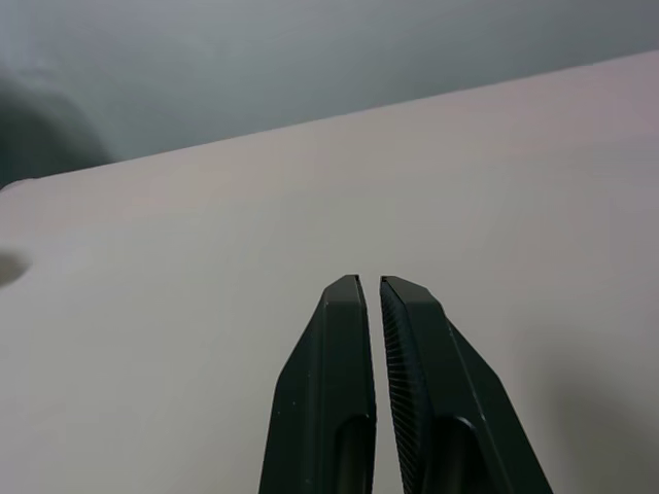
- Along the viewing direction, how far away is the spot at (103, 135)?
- Approximately 856 millimeters
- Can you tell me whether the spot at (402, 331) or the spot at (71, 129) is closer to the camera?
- The spot at (402, 331)
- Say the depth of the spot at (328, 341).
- Approximately 69 millimeters
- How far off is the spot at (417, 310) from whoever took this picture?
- Approximately 75 millimeters
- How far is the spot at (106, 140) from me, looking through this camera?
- Approximately 860 millimeters
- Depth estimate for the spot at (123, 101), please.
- Approximately 827 millimeters
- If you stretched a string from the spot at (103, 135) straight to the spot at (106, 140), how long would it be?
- Approximately 12 millimeters
